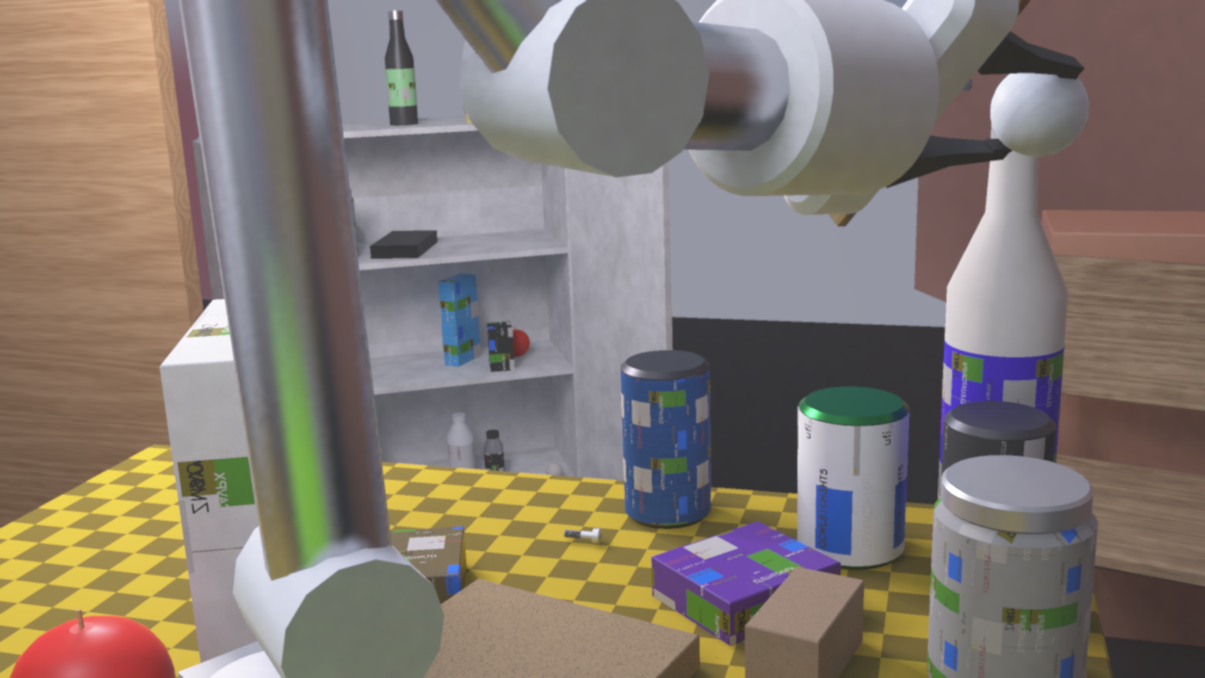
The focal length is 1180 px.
Where along the depth axis is the point at (584, 312), counting from the camera (centimeters)? No need to be exact.

about 254 cm

between the bolt located at (585, 535) and the point at (926, 613) which is further from camera

the bolt located at (585, 535)

nearer the camera? the can located at (853, 475) or the box located at (806, 627)

the box

From where the camera sits, does the point at (435, 540) lie nearer than the point at (1043, 665)? Return a boolean.

false

Need depth of the point at (829, 66) from the camera. In centimeters, please. No need to be exact.

about 37 cm

Which is closer to where the photo was taken from, the point at (1179, 245) or the point at (196, 53)?

the point at (196, 53)

